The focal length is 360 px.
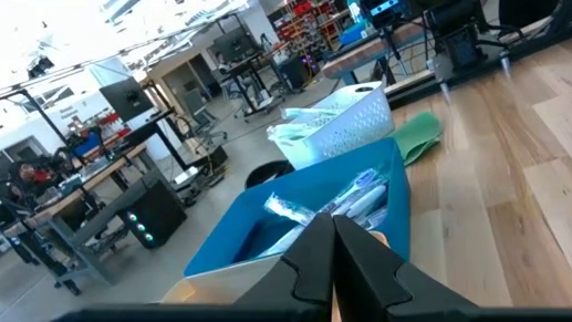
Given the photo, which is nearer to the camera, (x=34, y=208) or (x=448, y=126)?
(x=448, y=126)

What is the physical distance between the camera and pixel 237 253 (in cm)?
50.1

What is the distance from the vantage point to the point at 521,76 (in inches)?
21.74

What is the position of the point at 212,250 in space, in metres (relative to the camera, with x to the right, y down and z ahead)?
(-0.095, 0.117, 0.468)

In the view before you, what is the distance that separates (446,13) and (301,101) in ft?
15.463

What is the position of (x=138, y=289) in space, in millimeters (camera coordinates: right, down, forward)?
(-1194, 1046, 2929)

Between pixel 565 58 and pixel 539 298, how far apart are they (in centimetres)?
46.2

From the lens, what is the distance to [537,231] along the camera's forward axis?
0.284m

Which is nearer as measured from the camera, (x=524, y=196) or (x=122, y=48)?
(x=524, y=196)

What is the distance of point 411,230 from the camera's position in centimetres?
37.2

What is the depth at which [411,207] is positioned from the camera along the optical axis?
0.408 meters

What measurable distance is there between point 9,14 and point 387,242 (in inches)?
214.76

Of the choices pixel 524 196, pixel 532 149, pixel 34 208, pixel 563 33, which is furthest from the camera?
pixel 34 208

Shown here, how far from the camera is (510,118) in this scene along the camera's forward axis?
45.8 cm

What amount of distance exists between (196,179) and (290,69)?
91.88 inches

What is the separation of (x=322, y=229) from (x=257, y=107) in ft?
19.905

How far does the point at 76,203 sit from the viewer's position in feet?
11.426

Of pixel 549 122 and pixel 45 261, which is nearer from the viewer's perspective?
pixel 549 122

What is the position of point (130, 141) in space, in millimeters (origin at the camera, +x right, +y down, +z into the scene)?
(-1701, -214, 4009)

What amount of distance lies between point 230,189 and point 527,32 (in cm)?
348.4

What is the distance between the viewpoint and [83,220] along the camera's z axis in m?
3.535

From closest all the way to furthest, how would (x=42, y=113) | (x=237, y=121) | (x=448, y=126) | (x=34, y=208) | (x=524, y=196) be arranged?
(x=524, y=196) → (x=448, y=126) → (x=34, y=208) → (x=42, y=113) → (x=237, y=121)

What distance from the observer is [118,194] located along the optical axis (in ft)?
12.816
